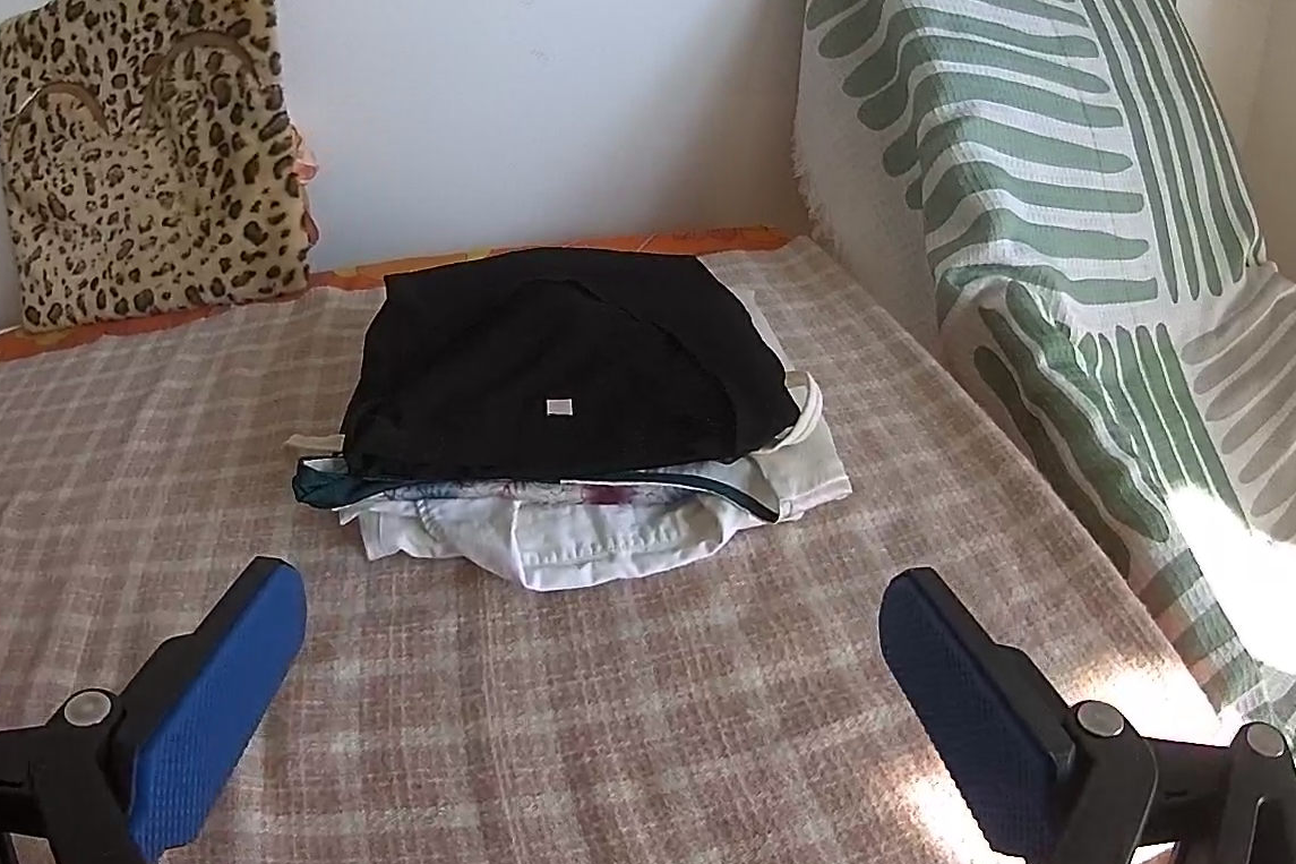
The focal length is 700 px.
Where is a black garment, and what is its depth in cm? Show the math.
Pixel: (533, 364)
Endpoints: (363, 364), (780, 364)
Apparent size = 780 - 363 = 417 px
True size ≈ 23.8 cm
Depth = focal length × true size / apparent size = 700 × 23.8 / 417 = 40.0 cm
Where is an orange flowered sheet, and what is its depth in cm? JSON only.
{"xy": [11, 343], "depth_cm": 57.9}
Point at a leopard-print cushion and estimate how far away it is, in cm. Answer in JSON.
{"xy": [143, 128], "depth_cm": 56.1}
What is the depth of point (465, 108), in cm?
68.4
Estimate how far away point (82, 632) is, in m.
0.29
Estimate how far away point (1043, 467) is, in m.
0.42
